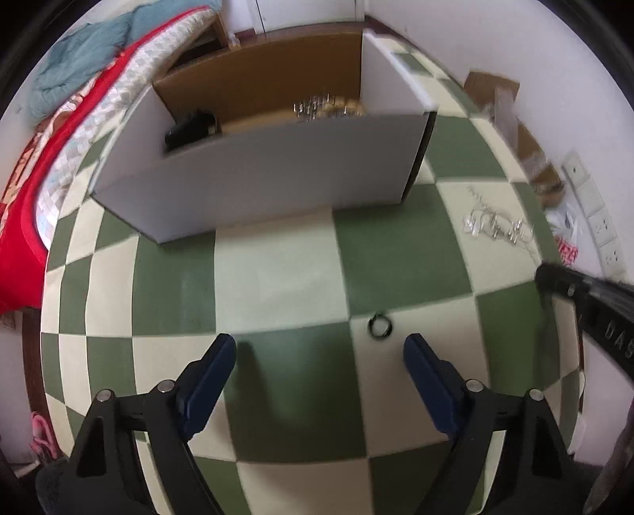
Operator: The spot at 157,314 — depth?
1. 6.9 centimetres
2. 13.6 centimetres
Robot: 2
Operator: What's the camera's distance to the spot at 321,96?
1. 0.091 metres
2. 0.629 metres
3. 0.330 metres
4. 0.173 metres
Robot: 4
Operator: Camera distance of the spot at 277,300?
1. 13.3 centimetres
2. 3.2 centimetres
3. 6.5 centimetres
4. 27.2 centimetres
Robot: 1
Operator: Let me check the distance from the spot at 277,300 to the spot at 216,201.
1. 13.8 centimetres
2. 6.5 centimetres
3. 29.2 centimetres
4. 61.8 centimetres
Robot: 2
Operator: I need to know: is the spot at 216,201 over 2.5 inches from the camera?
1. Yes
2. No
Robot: 1
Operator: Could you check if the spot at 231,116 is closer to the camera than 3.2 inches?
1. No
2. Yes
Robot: 1
